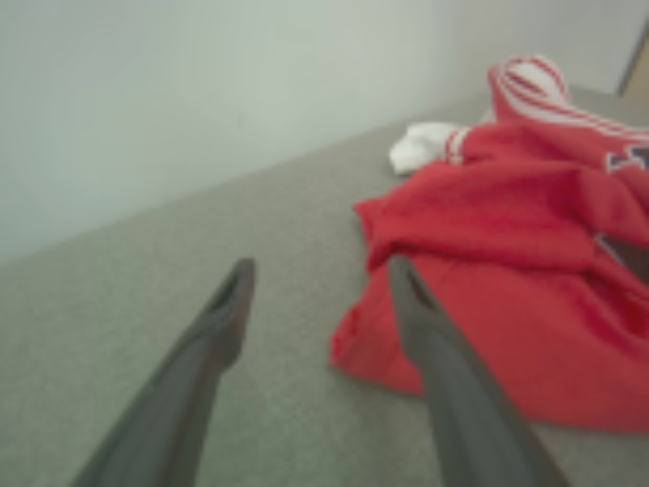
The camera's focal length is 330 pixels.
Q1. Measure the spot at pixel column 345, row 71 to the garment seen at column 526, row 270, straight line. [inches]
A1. 17.3

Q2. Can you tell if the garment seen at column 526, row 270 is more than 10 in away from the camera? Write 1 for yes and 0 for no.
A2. 0

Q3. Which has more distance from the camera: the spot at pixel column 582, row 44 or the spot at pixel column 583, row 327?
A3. spot at pixel column 582, row 44

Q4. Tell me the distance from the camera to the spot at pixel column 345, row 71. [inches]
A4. 19.8

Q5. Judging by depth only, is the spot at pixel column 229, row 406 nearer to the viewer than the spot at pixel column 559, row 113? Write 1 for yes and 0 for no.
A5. 1

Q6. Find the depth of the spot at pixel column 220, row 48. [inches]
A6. 15.6

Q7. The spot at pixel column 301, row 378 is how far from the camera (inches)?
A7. 5.3

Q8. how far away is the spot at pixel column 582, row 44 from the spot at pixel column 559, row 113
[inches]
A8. 32.0

